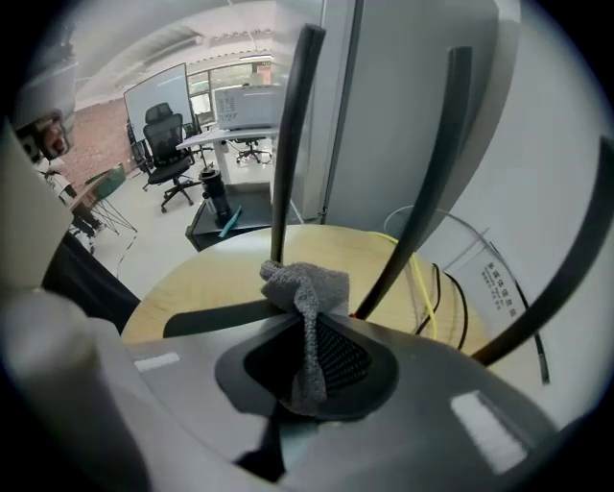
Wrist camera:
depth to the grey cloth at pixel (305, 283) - 4.1 in
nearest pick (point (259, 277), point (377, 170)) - Point (259, 277)
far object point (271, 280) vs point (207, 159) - Point (207, 159)
